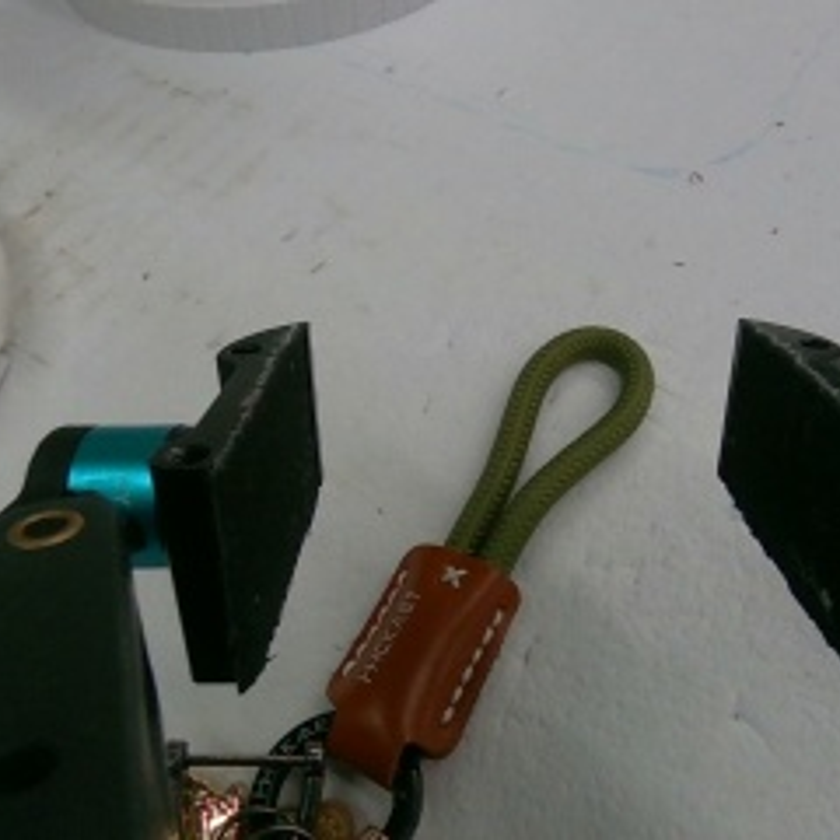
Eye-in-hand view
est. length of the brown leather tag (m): 0.038
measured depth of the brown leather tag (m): 0.122
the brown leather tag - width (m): 0.022
